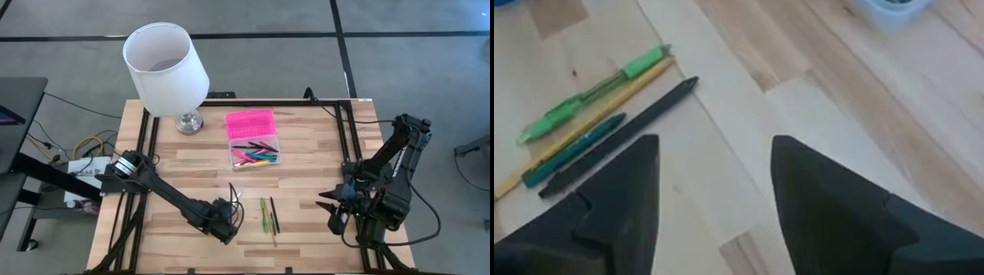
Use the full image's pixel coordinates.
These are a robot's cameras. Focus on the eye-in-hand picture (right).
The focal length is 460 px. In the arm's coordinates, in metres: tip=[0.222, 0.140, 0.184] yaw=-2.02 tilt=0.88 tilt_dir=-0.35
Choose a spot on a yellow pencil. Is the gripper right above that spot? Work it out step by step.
Yellow pencil: at (582, 130)
Going straight down, the gripper lands at: (727, 267)
Gap right in the picture ≈ -0.106 m
Gap up in the picture ≈ 0.099 m
Picture right, in the arm's axes = (cos(yaw), sin(yaw)) = (cos(-2.02), sin(-2.02)) = (-0.434, -0.901)
Picture up, in the arm's axes = (-sin(yaw), cos(yaw)) = (0.901, -0.434)
Move = gap right × picture right + gap up × picture up = -0.106 × (-0.434, -0.901) + 0.099 × (0.901, -0.434) = (0.135, 0.053) m
New position = tip + move = (0.222, 0.140) + (0.135, 0.053) = (0.357, 0.193) m
Distance to move = √(0.135² + 0.053²) = 0.145 m
Lined up (within 0.02 m)? 0.145 ≥ 0.02, so no
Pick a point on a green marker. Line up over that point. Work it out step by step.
Green marker: at (596, 92)
Going straight down, the gripper lands at: (727, 267)
Gap right in the picture ≈ -0.098 m
Gap up in the picture ≈ 0.130 m
Picture right, in the arm's axes = (cos(yaw), sin(yaw)) = (cos(-2.02), sin(-2.02)) = (-0.434, -0.901)
Picture up, in the arm's axes = (-sin(yaw), cos(yaw)) = (0.901, -0.434)
Move = gap right × picture right + gap up × picture up = -0.098 × (-0.434, -0.901) + 0.130 × (0.901, -0.434) = (0.160, 0.032) m
New position = tip + move = (0.222, 0.140) + (0.160, 0.032) = (0.382, 0.172) m
Distance to move = √(0.160² + 0.032²) = 0.163 m
Already lined up (within 0.02 m)? 0.163 ≥ 0.02, so no
